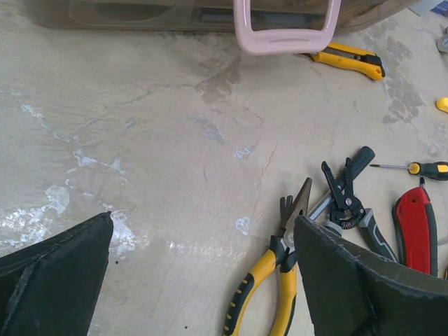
[request] aim check on the yellow pliers seen at (257, 275), tolerance 5 cm
[reply] No
[request] How far forward, along the gripper's axis, is the yellow pliers seen at (257, 275) from the tips of the jaws? Use centimetres.
[reply] 2.1
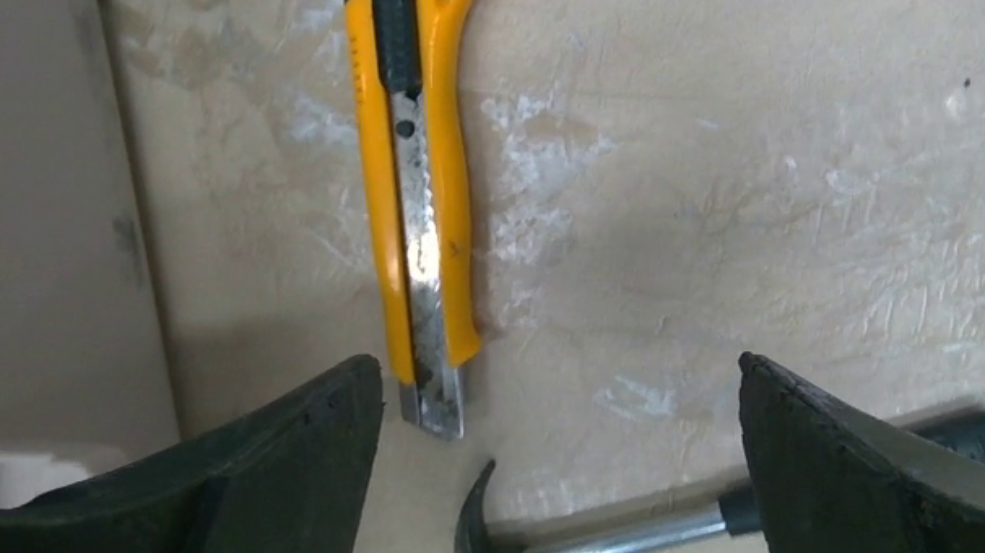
[request] How far forward, along the gripper's axis, is the yellow utility knife seen at (418, 163) from the tips of the jaws? Use centimetres.
[reply] 7.4
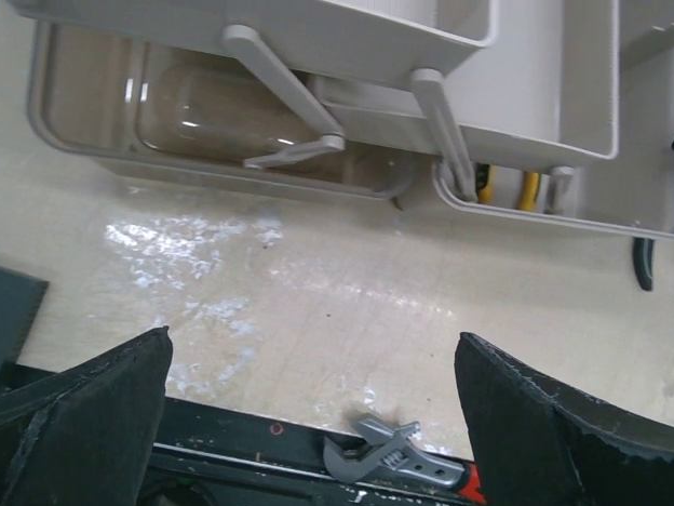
[request] How far forward, along the gripper's axis, is the wrench seen at (392, 454) from the tips of the jaws? Use centimetres.
[reply] 5.2
